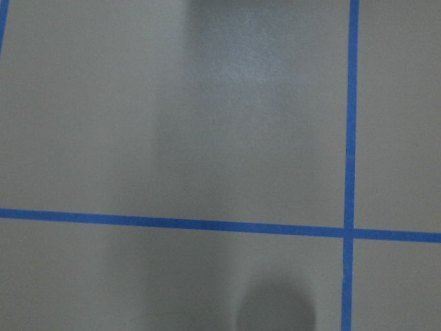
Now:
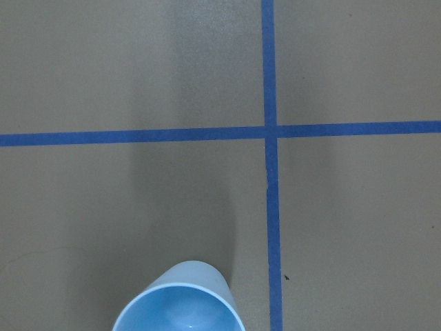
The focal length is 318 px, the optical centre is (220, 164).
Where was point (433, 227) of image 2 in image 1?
out of view
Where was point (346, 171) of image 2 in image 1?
[409, 271]
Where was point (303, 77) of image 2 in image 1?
[377, 192]
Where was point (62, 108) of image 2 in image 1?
[184, 200]
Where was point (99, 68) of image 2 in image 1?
[215, 171]
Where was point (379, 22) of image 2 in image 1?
[439, 153]
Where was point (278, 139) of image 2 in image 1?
[355, 240]
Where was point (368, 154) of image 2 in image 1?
[427, 259]
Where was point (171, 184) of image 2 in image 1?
[265, 269]
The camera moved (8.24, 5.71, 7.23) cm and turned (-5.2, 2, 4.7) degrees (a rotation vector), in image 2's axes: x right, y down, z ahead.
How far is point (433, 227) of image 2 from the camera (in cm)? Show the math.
Same point in image 1: out of view, so can't triangulate
Estimated depth ≈ 25.8 cm
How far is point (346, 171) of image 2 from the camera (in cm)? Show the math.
Same point in image 1: (409, 271)
Lens distortion: small
Without the rotation = (409, 271) rotated by (5.2, -2, -4.7) degrees = (397, 223)
Parallax in y = 223 - 171 = 52 px
Pixels from centre = 223 - 164 = 59 px
Depth = (focal length · move down - pixels from centre · move ahead) / parallax = (318 · 5.71 - 59 · 7.23) / 52 = (1815.78 - 426.57) / 52 = 1389.21 / 52 = 26.7 cm
